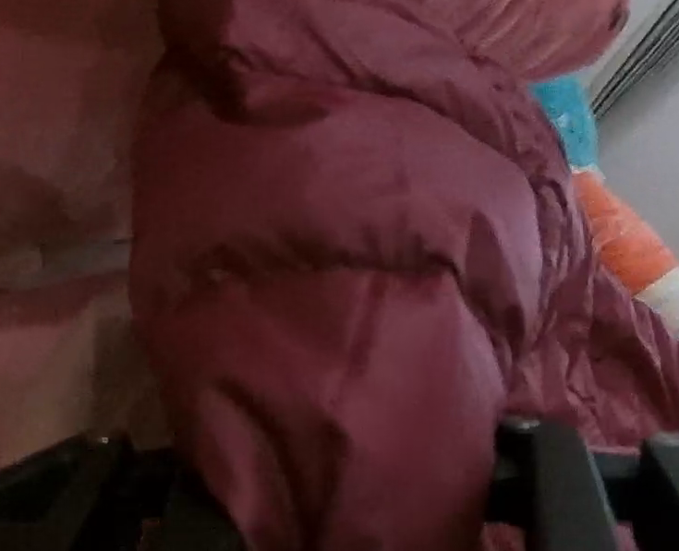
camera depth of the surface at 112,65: 21.3 centimeters.
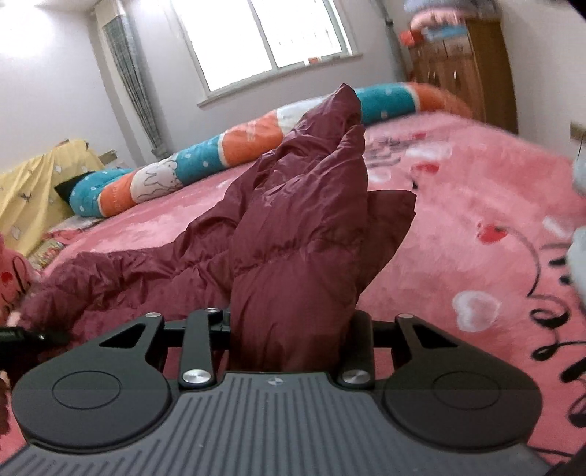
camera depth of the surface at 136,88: 188.1 centimeters.
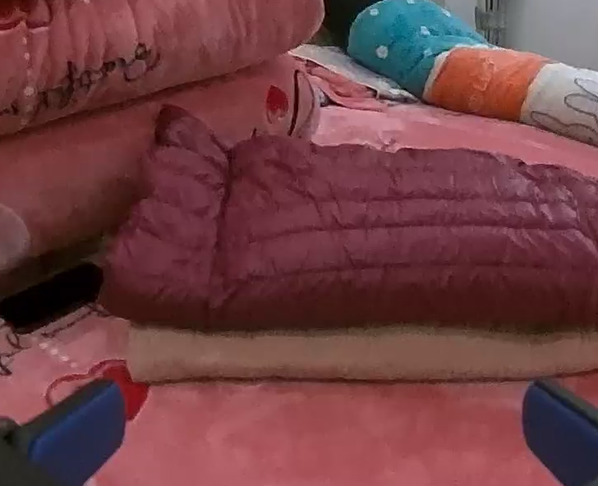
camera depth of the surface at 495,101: 123.5 centimeters.
